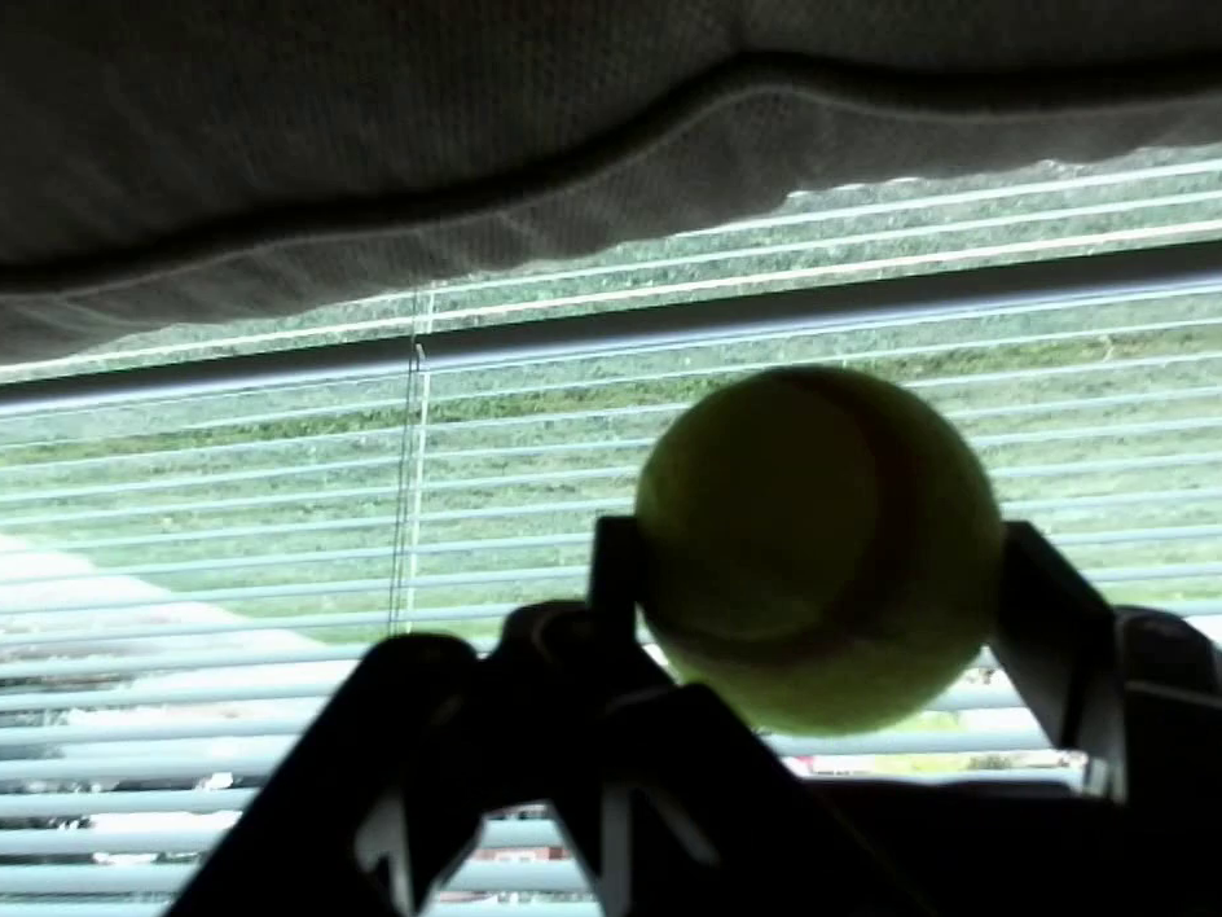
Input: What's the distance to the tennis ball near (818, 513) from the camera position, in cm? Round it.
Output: 13 cm
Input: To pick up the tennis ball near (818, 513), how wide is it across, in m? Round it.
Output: 0.05 m
